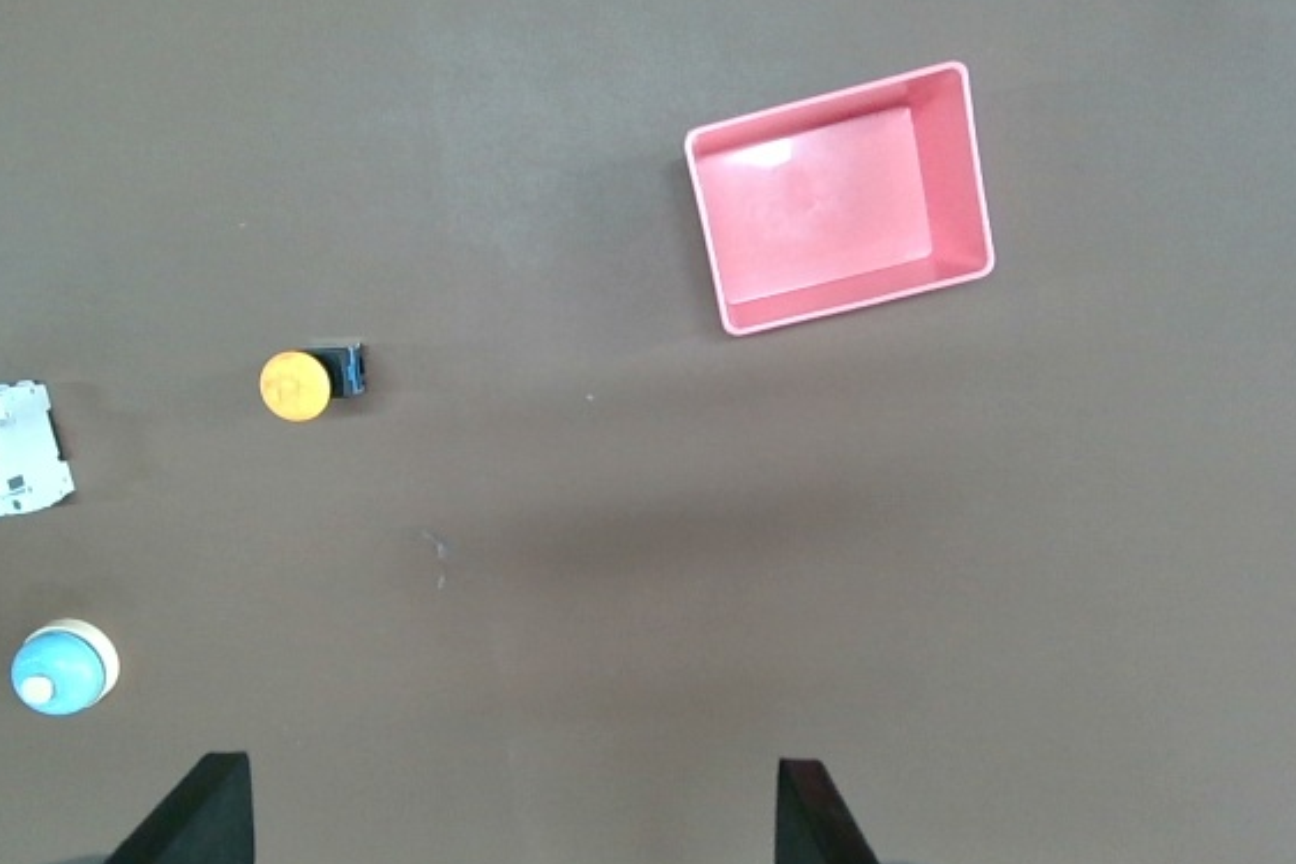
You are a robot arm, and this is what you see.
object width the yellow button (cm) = 3.9
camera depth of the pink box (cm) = 52.3
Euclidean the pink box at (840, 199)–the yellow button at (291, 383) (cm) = 33.3
